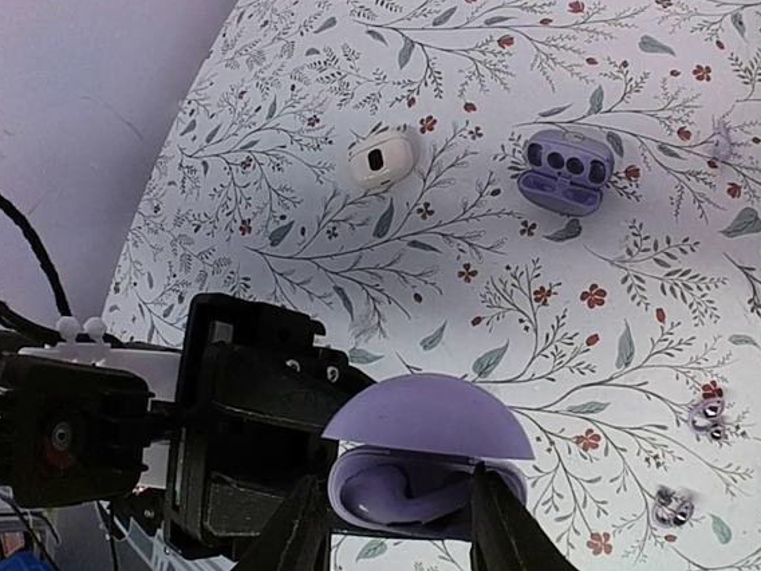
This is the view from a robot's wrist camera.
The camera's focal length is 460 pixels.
What is the lateral distance, with direction, from the gripper tips to the earbud at (377,496), in inches?
Answer: 0.2 in to the left
Estimate depth: the earbud at (377,496). Measure in inches.
Answer: 3.8 in
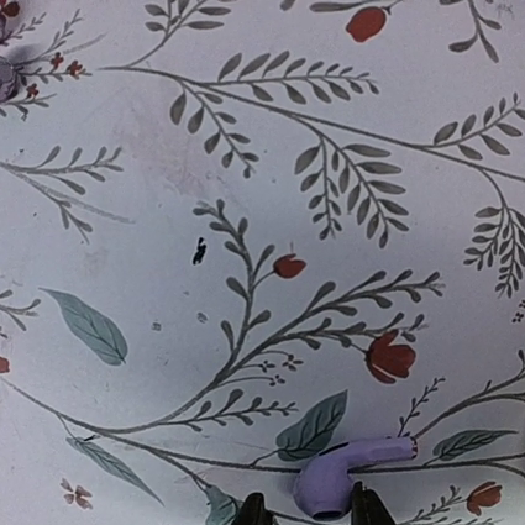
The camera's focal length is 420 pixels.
Estimate depth: the lilac earbud at (324,484). Measure in inches.
Answer: 3.8 in
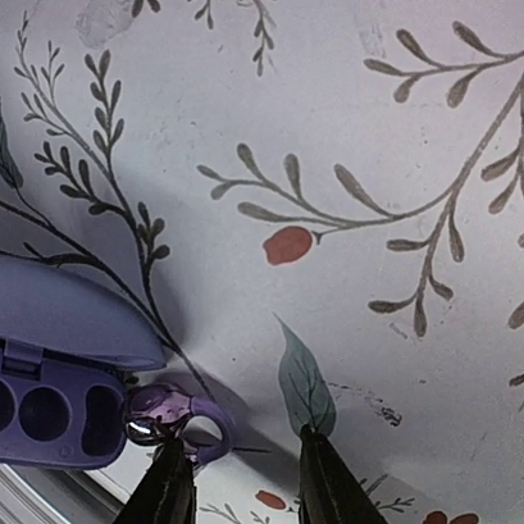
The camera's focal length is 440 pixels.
Estimate depth: the charging case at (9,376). Measure in inches.
Answer: 3.3 in
